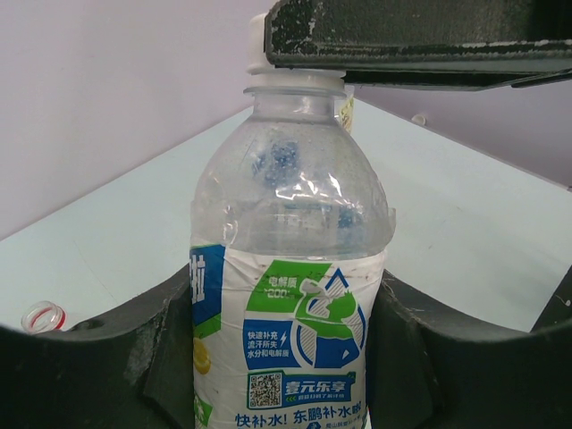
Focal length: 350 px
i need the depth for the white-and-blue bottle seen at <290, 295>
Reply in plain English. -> The distance between the lens and the white-and-blue bottle seen at <290, 295> is 9.2 cm.
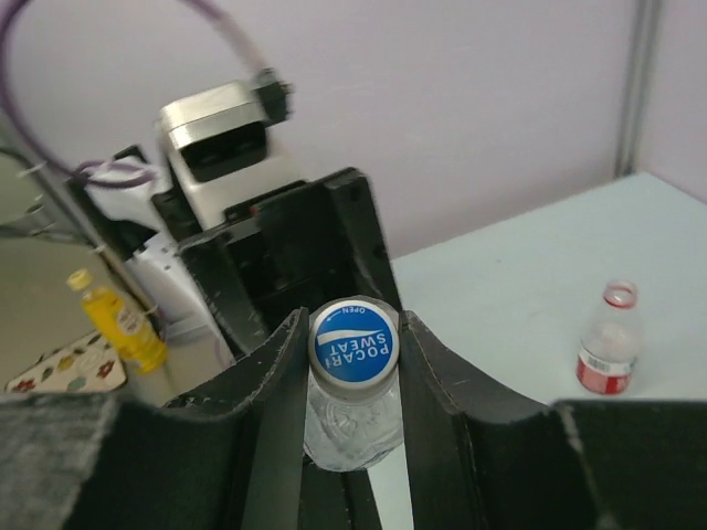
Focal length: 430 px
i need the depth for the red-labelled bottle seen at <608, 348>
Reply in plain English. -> The distance between the lens and the red-labelled bottle seen at <608, 348> is 48.3 cm.
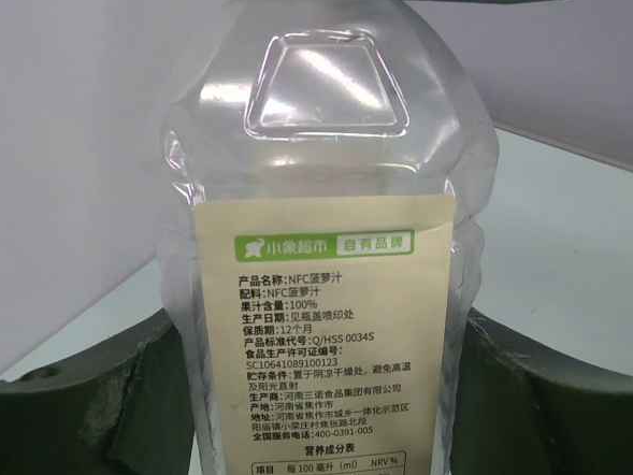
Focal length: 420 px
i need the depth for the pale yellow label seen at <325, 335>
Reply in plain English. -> The distance between the lens and the pale yellow label seen at <325, 335> is 9.3 cm.
